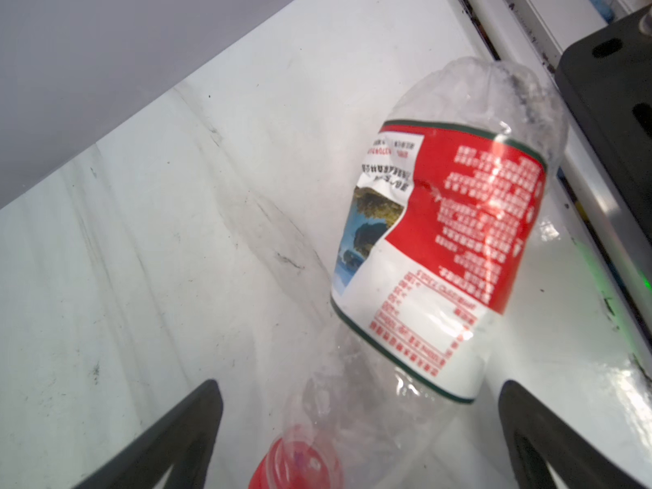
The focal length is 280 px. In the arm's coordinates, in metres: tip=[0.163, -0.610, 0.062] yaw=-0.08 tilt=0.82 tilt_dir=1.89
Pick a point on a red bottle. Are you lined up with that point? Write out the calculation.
Red bottle: at (440, 254)
Spot straight below the gripper: (390, 379)
Error right in the image ≈ 0.032 m
Error up in the image ≈ 0.041 m
Image right, in the arm's axes = (cos(yaw), sin(yaw)) = (cos(-0.08), sin(-0.08)) = (0.997, -0.080)
Image up, in the arm's axes = (-sin(yaw), cos(yaw)) = (0.080, 0.997)
Move = error right × image right + error up × image up = 0.032 × (0.997, -0.080) + 0.041 × (0.080, 0.997) = (0.035, 0.038) m
New position = tip + move = (0.163, -0.610) + (0.035, 0.038) = (0.198, -0.572) m
Distance to move = √(0.035² + 0.038²) = 0.052 m
Lined up (within 0.02 m)? 0.052 ≥ 0.02, so no
